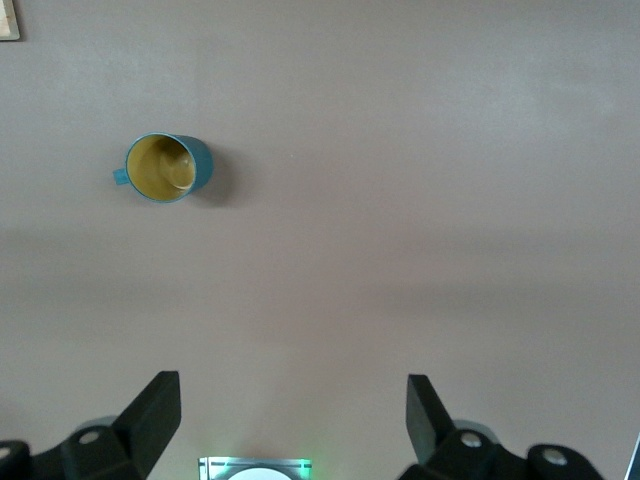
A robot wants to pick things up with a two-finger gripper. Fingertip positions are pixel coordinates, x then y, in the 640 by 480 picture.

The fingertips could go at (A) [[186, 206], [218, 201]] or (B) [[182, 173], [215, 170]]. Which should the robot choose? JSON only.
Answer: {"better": "B", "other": "finger_hits_object"}

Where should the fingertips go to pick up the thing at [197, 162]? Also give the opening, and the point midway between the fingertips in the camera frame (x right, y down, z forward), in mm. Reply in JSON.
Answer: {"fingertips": [[182, 127], [194, 200]], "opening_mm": 89, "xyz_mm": [-166, -95, 478]}

